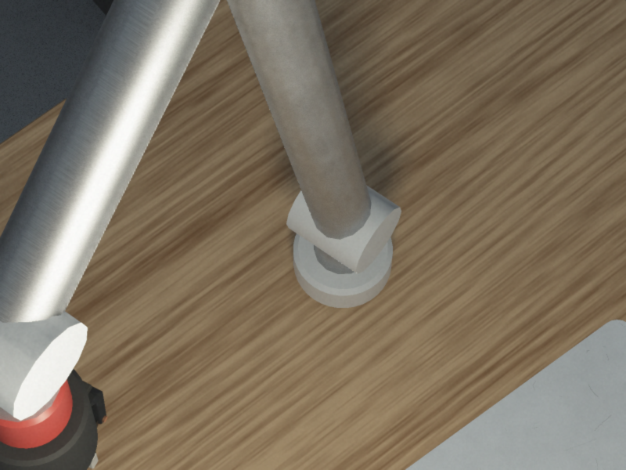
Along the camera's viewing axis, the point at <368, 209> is 1.51 m out.
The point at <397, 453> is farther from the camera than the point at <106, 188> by 0.57 m.
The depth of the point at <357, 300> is 1.62 m.
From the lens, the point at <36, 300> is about 1.03 m away.
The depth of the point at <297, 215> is 1.54 m.
